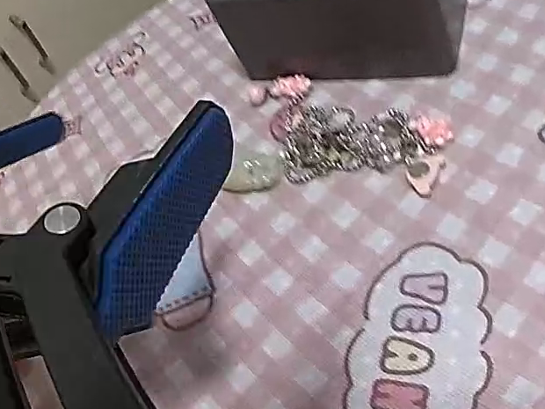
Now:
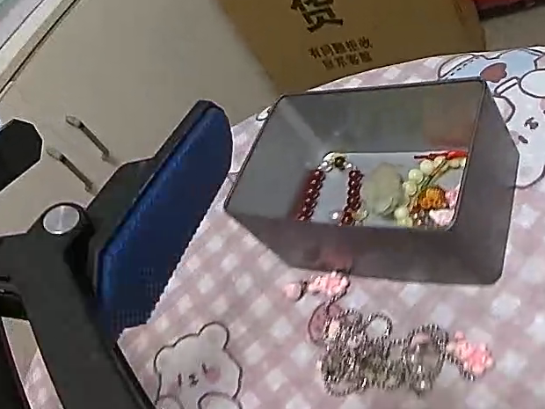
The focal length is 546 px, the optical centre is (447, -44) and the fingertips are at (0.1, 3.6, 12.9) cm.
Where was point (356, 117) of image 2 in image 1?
out of view
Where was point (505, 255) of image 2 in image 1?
[459, 52]
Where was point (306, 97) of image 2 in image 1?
out of view
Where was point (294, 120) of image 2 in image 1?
out of view
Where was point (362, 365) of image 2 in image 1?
[325, 147]
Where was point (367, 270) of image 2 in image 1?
[330, 73]
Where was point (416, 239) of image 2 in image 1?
[383, 26]
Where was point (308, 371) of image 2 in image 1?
[269, 165]
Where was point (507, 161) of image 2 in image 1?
out of view
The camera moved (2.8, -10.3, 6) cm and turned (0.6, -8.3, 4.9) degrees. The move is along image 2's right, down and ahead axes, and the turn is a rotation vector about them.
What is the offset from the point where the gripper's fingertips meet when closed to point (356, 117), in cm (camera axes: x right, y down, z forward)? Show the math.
Match in image 1: out of view, so can't triangulate
Estimated depth ≈ 33.0 cm
Right of the camera ≈ -5.7 cm
Down from the camera ≈ 10.2 cm
Offset = (right, down, depth) − fingertips = (-5.7, 10.2, 33.0) − (0.1, 3.6, 12.9) = (-5.8, 6.6, 20.1) cm
Is that point where the fingertips would close? no
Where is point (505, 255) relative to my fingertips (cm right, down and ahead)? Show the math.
Match in image 1: (459, 52)
Lens distortion: too large to triangulate
Estimated depth ≈ 26.0 cm
Right of the camera ≈ 3.1 cm
Down from the camera ≈ 16.1 cm
Offset = (right, down, depth) − fingertips = (3.1, 16.1, 26.0) − (0.1, 3.6, 12.9) = (3.0, 12.5, 13.1) cm
Is that point where the fingertips would close? no
